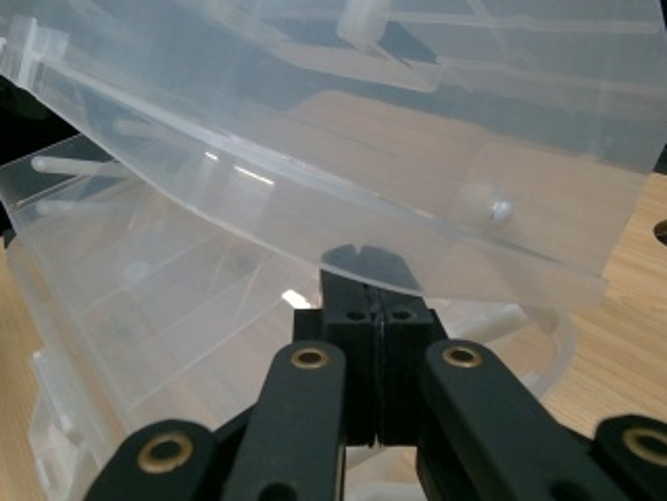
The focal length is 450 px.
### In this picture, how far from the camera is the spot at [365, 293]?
9.2 cm

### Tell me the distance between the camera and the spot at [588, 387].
28.3 cm

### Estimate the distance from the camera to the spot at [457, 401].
6.1 cm

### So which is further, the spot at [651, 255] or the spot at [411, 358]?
The spot at [651, 255]

